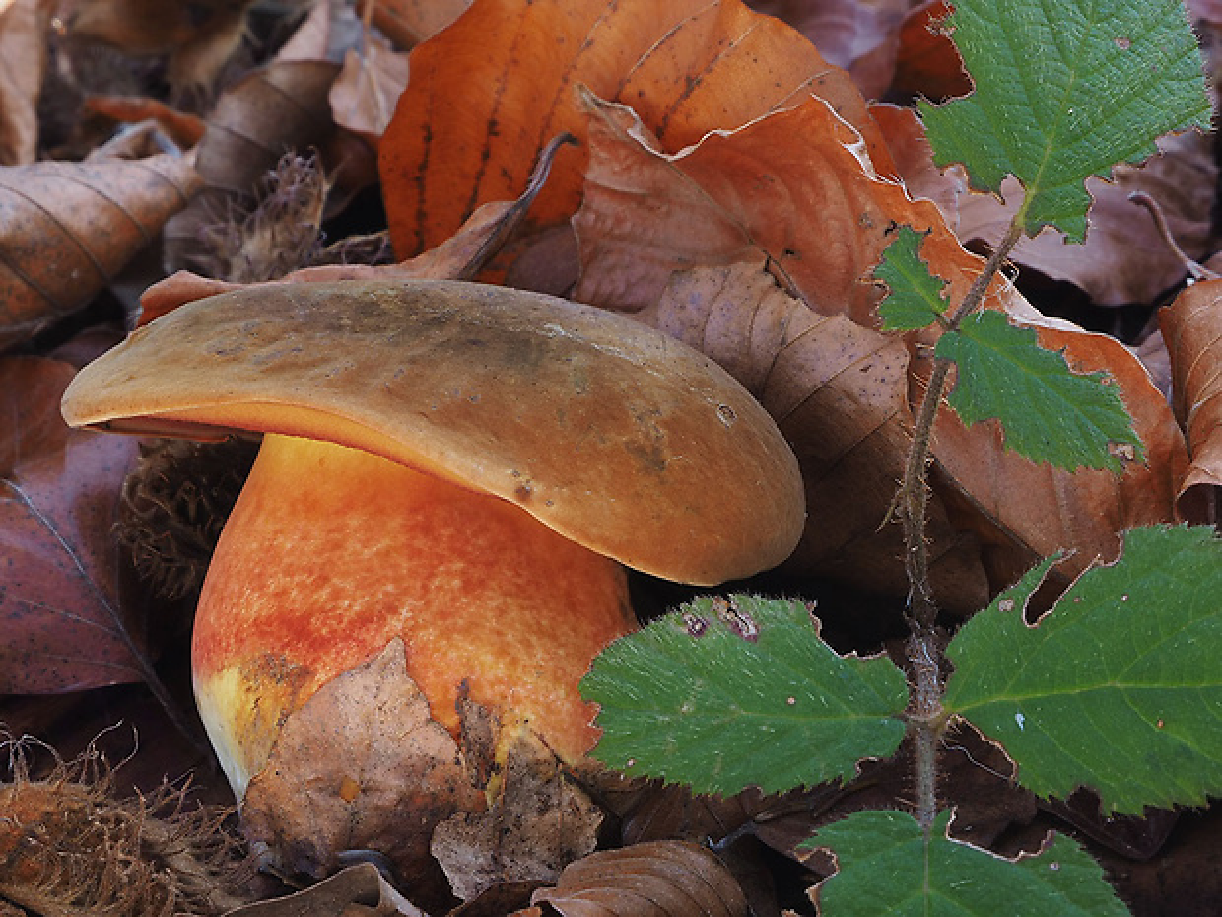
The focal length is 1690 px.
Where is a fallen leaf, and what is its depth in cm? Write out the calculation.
Location: (744, 210)
Edge pixels: (586, 198), (976, 261)
Size in pixels = √((976 - 586)² + (261 - 198)²) = 395 px
Physical size ≈ 6.3 cm
Distance = focal length · physical size / size in pixels = 1690 · 6.3 / 395 = 27.0 cm
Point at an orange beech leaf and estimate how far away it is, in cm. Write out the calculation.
Location: (828, 265)
Edge pixels: (598, 111), (1165, 519)
Size in pixels = √((1165 - 598)² + (519 - 111)²) = 699 px
Physical size ≈ 10.8 cm
Distance = focal length · physical size / size in pixels = 1690 · 10.8 / 699 = 26.1 cm
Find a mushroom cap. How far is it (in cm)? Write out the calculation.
Location: (477, 411)
Edge pixels: (135, 334), (797, 482)
Size in pixels = √((797 - 135)² + (482 - 334)²) = 678 px
Physical size ≈ 8.6 cm
Distance = focal length · physical size / size in pixels = 1690 · 8.6 / 678 = 21.4 cm
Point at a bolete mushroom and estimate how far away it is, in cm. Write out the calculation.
Location: (442, 488)
Edge pixels: (69, 423), (803, 499)
Size in pixels = √((803 - 69)² + (499 - 423)²) = 738 px
Physical size ≈ 9.6 cm
Distance = focal length · physical size / size in pixels = 1690 · 9.6 / 738 = 22.0 cm
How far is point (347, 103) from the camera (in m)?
0.349
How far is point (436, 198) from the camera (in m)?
0.323
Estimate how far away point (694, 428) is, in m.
0.219
